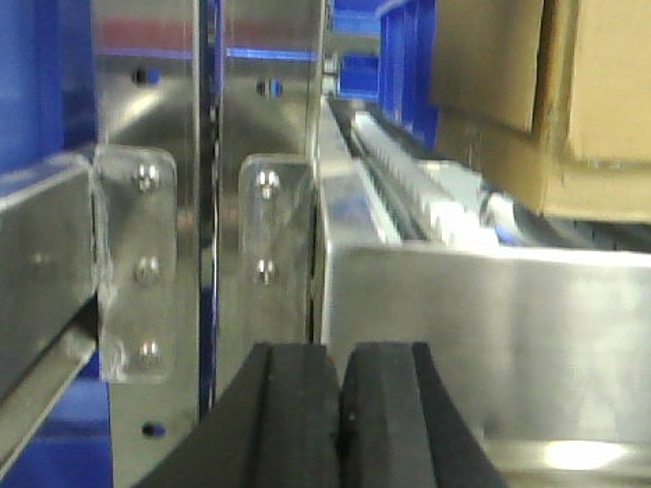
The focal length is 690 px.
Prompt: What's nearer the camera in this picture, the spot at (250,451) or the spot at (519,466)?
Response: the spot at (250,451)

Prompt: Not the pixel distance, the real one: how far is the spot at (519,466) from the spot at (246,339) (centimetres)? No need to be exact.
Response: 16 centimeters

Prompt: Is the spot at (311,389) out past 20 centimeters from the camera? Write 1 for yes and 0 for no.
Response: 0

Prompt: How far is the spot at (208,257) from me, looking through this camera (centimetres)? No need to be exact.
Response: 36 centimeters

Prompt: How much more depth does the spot at (162,367) have than the spot at (211,31) (centimetres)? No need to be exact.
Response: 6 centimeters

Prompt: How far away does the spot at (246,339) sit from the point where this was shot (centimetres)? No need to be exact.
Response: 37 centimeters

